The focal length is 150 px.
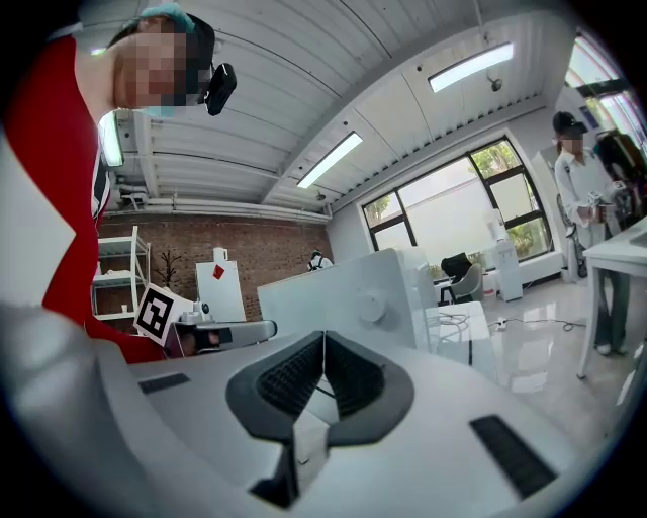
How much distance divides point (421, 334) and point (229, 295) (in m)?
2.065

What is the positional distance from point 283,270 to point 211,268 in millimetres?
1482

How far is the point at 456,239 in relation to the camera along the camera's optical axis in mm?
2271

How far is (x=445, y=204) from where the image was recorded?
7.707ft

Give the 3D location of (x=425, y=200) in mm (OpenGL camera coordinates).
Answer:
(1972, 1099, -2605)

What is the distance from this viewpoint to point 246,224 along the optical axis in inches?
106.17

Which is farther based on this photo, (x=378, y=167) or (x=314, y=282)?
(x=378, y=167)

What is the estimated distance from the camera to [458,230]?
7.318 feet

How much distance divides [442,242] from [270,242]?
10.886 ft

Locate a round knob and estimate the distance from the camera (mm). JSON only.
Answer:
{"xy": [372, 304], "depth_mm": 187}

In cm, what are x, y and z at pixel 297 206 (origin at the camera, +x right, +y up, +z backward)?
(-63.8, 117.4, -348.3)

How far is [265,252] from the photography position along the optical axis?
283.3cm

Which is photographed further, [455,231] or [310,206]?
[310,206]

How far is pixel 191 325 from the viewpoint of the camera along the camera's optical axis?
0.490 feet

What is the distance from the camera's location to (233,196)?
8.173 ft

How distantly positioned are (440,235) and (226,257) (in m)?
3.603

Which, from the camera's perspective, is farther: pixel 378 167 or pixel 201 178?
pixel 378 167

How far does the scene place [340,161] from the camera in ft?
7.713
